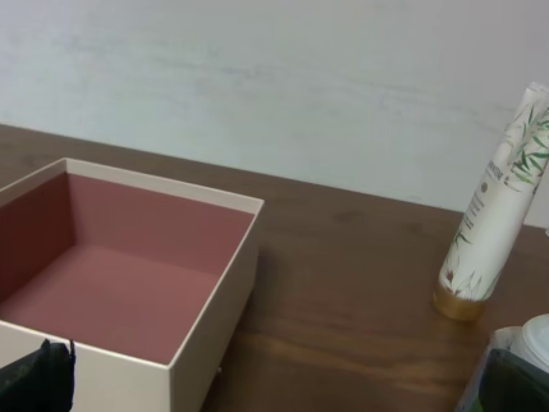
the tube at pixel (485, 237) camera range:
13.2 in
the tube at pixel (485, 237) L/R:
right
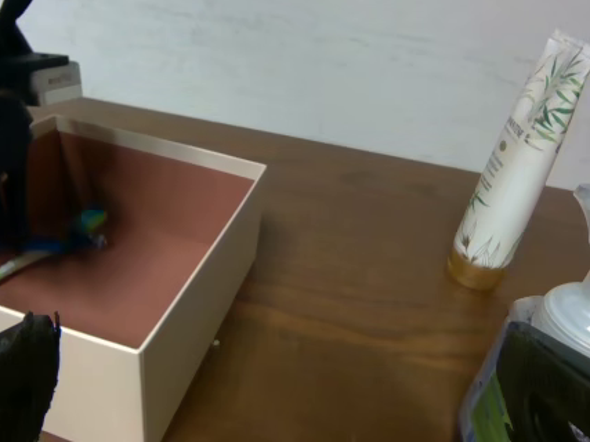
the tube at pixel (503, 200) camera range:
13.2 in
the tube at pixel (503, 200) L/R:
right
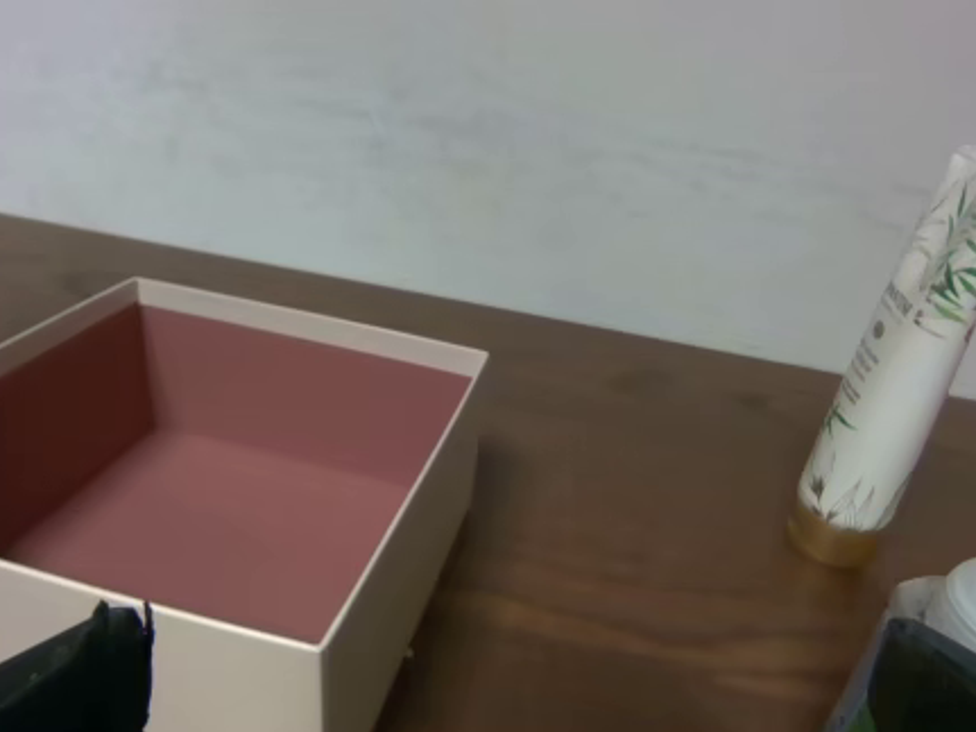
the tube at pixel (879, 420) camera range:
13.2 in
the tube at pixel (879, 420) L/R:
right
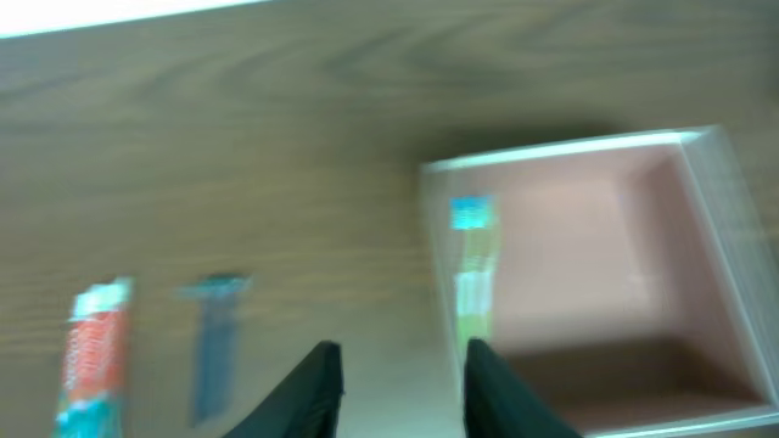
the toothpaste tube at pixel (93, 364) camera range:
13.0 in
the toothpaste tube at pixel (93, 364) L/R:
left
